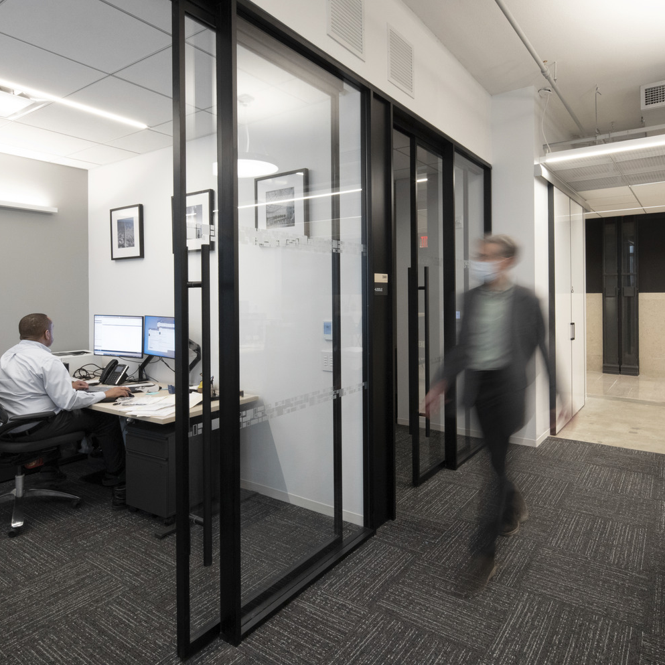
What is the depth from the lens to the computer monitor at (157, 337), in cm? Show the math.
Edge pixels: (159, 316), (159, 356)
Actual span across the view ≈ 30.3 cm
Apparent span = 356 − 316 = 40 px
Focal length ≈ 490 px
Depth = focal length × actual span / apparent span = 490 × 30.3 / 40 = 371.2 cm
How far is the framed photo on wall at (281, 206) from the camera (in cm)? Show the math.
Edge pixels: (303, 168), (304, 235)
Actual span across the view ≈ 28.3 cm
Apparent span = √((304 − 303)² + (235 − 168)²) = 67 px
Depth = focal length × actual span / apparent span = 490 × 28.3 / 67 = 207.0 cm
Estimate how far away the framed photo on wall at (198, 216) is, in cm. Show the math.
Edge pixels: (199, 191), (199, 249)
Actual span across the view ≈ 20.5 cm
Apparent span = 249 − 191 = 58 px
Depth = focal length × actual span / apparent span = 490 × 20.5 / 58 = 173.2 cm
